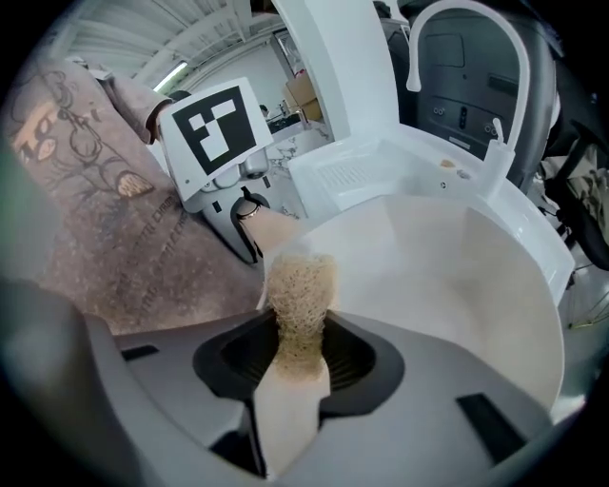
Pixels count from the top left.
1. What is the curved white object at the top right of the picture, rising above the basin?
It is a white gooseneck faucet.
2. What's the camera's distance to the tan loofah sponge at pixel <299, 291>? A rough figure will do.
9 cm.
3. Point <354, 129> is how far from the camera? A rough figure will do.
45 cm.
4. In this image, which is closer: point <418, 267> or point <343, 348>?
Point <343, 348>.
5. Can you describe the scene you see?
Your gripper holds a tan, porous sponge by a pale handle in front of a large whitish bowl-like object, next to a white sink with a tall faucet. On the left is a person in a brownish printed garment, beside another gripper device bearing a black-and-white square marker. The room behind has a white ceiling with a strip light.
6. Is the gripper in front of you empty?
No, it is holding something between its jaws.
7. Can you tell if point <272, 366> is closer to the camera than point <399, 185>?
Yes.
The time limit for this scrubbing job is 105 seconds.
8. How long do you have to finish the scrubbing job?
You have 105 seconds to finish it.
